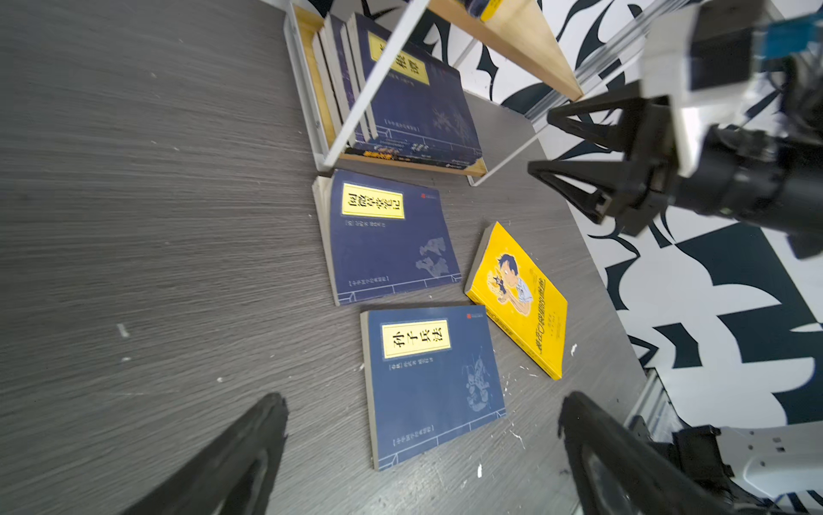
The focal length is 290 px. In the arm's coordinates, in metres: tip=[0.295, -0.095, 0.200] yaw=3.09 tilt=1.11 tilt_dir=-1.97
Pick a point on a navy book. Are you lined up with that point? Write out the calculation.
Navy book: at (432, 380)
Where the gripper would land if lowered straight down: (281, 423)
Gap right in the picture: about 0.148 m
Gap up in the picture: about 0.040 m
Picture right, in the arm's axes = (cos(yaw), sin(yaw)) = (cos(3.09), sin(3.09)) = (-0.999, 0.052)
Picture up, in the arm's axes = (-sin(yaw), cos(yaw)) = (-0.052, -0.999)
Move = gap right * picture right + gap up * picture up = 0.148 * (-0.999, 0.052) + 0.040 * (-0.052, -0.999) = (-0.150, -0.032) m
Goal = tip + move = (0.295, -0.095) + (-0.150, -0.032) = (0.145, -0.127) m
Length of the move = sqrt((-0.150)^2 + (-0.032)^2) = 0.153 m
Lined up (within 0.02 m)? 0.153 >= 0.02, so no
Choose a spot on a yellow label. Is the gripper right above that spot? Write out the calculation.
Yellow label: at (418, 337)
Where the gripper would land if lowered straight down: (281, 423)
Gap right in the picture: about 0.126 m
Gap up in the picture: about 0.080 m
Picture right, in the arm's axes = (cos(yaw), sin(yaw)) = (cos(3.09), sin(3.09)) = (-0.999, 0.052)
Picture up, in the arm's axes = (-sin(yaw), cos(yaw)) = (-0.052, -0.999)
Move = gap right * picture right + gap up * picture up = 0.126 * (-0.999, 0.052) + 0.080 * (-0.052, -0.999) = (-0.130, -0.073) m
Goal = tip + move = (0.295, -0.095) + (-0.130, -0.073) = (0.165, -0.168) m
Length of the move = sqrt((-0.130)^2 + (-0.073)^2) = 0.149 m
Lined up (within 0.02 m)? 0.149 >= 0.02, so no
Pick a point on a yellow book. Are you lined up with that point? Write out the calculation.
Yellow book: at (507, 285)
Where the gripper would land if lowered straight down: (281, 423)
Gap right in the picture: about 0.292 m
Gap up in the picture: about 0.179 m
Picture right, in the arm's axes = (cos(yaw), sin(yaw)) = (cos(3.09), sin(3.09)) = (-0.999, 0.052)
Picture up, in the arm's axes = (-sin(yaw), cos(yaw)) = (-0.052, -0.999)
Move = gap right * picture right + gap up * picture up = 0.292 * (-0.999, 0.052) + 0.179 * (-0.052, -0.999) = (-0.301, -0.164) m
Goal = tip + move = (0.295, -0.095) + (-0.301, -0.164) = (-0.006, -0.259) m
Length of the move = sqrt((-0.301)^2 + (-0.164)^2) = 0.343 m
Lined up (within 0.02 m)? 0.343 >= 0.02, so no
